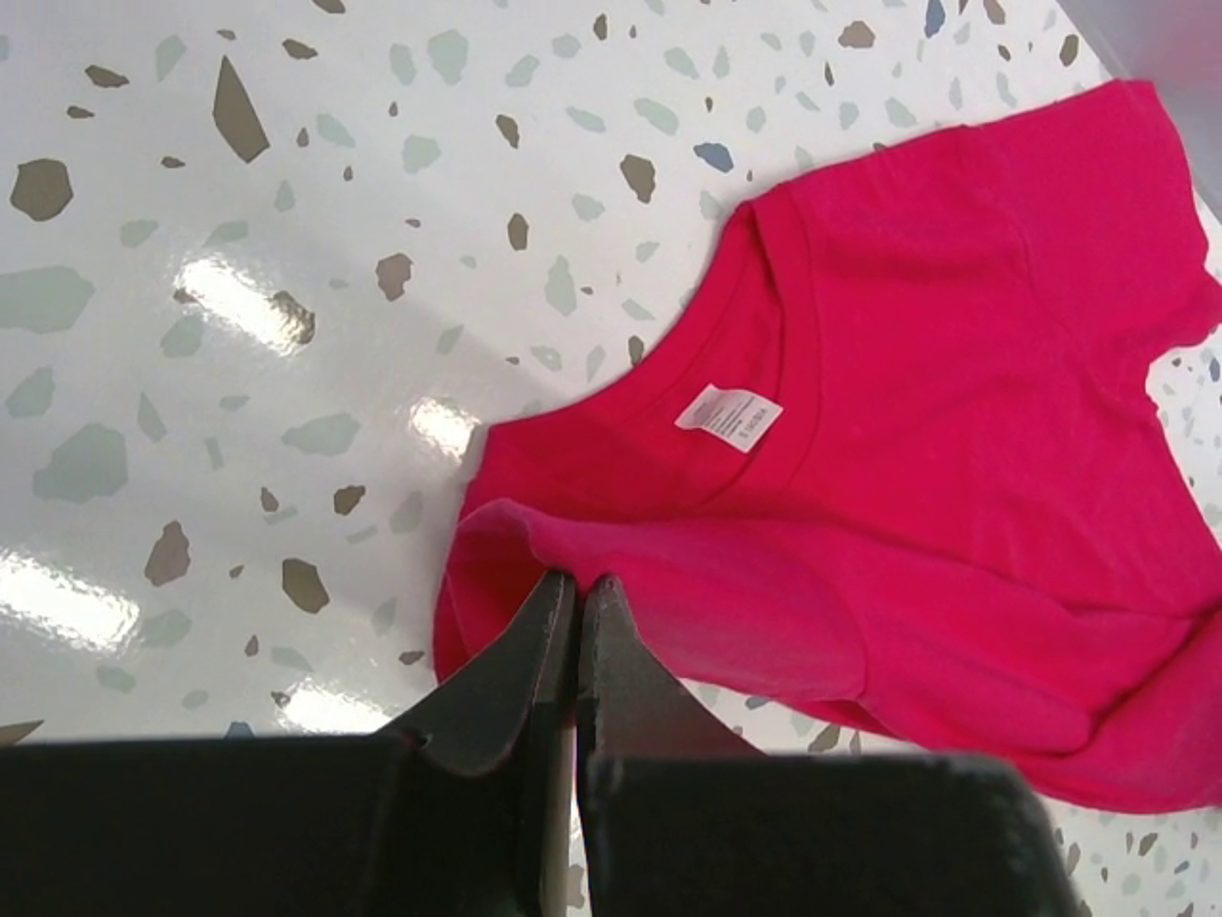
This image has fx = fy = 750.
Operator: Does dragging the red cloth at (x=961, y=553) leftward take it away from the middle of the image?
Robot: no
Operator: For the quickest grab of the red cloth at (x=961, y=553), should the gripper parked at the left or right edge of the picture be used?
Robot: right
